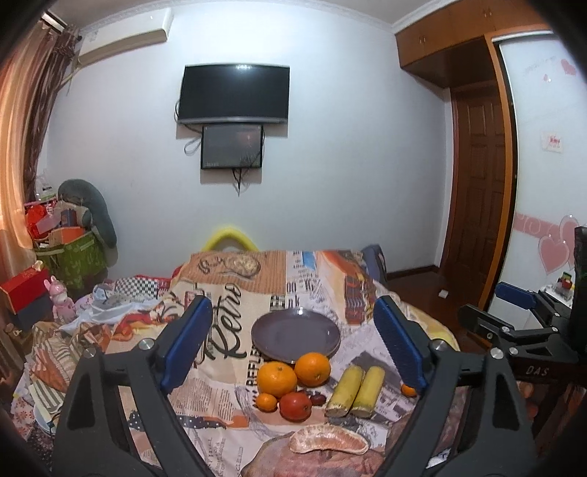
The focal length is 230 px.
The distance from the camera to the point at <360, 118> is 1.52 meters.
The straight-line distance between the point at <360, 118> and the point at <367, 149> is 0.25 meters.
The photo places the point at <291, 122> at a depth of 1.41 meters.
